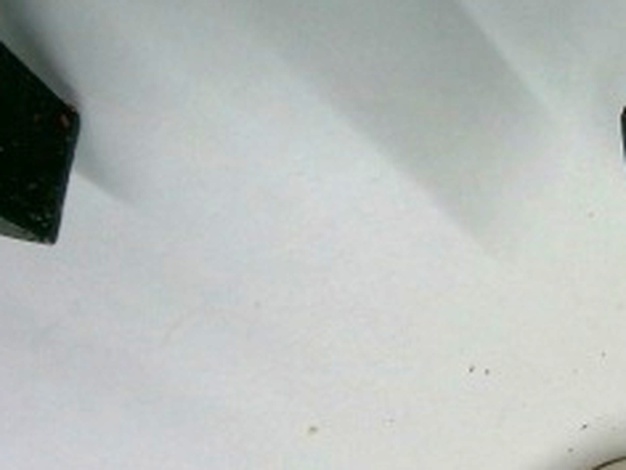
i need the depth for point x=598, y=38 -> approximately 4.0 in
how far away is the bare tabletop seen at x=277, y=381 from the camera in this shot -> approximately 5.4 in
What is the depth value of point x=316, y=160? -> approximately 4.4 in
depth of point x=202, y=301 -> approximately 4.9 in
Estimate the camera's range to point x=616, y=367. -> approximately 5.6 in
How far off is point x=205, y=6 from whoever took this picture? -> approximately 3.9 in
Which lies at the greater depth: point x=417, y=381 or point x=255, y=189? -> point x=417, y=381
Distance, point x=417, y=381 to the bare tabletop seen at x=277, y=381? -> approximately 1.3 in
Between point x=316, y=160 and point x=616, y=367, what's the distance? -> approximately 3.9 in
